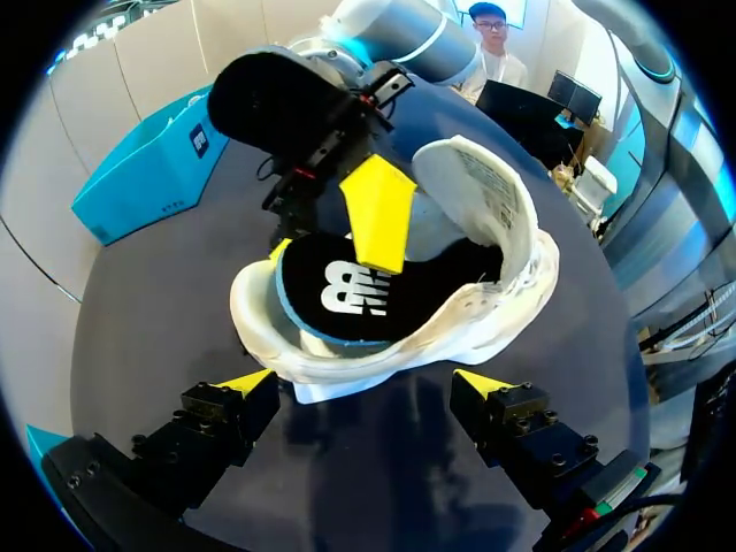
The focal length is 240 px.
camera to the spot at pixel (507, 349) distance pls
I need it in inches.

7.9 in from the camera.

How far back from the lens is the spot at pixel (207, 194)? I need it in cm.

I'd say 31.9 cm.

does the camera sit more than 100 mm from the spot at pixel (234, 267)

Yes

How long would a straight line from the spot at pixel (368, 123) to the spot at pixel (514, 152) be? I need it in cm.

I'd say 44.2 cm.

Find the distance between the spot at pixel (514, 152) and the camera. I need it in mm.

It's 379 mm away.

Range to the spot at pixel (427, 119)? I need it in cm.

43.2 cm or so.

